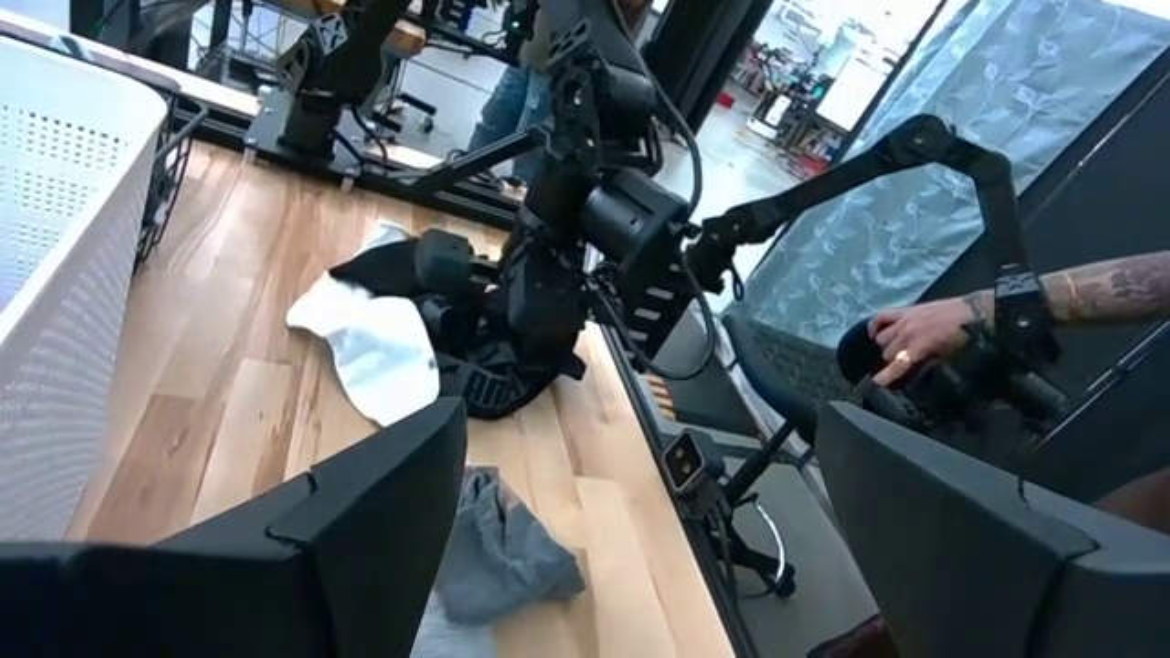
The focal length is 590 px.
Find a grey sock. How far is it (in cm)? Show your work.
Location: (509, 569)
Endpoints: (471, 468), (517, 608)
Size in pixels = √((517 - 471)² + (608 - 468)²) = 147 px
Real size ≈ 9.4 cm
Depth = focal length · real size / size in pixels = 590 · 9.4 / 147 = 37.7 cm
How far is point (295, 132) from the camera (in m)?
0.700
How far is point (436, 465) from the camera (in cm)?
9.0
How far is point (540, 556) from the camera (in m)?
0.365
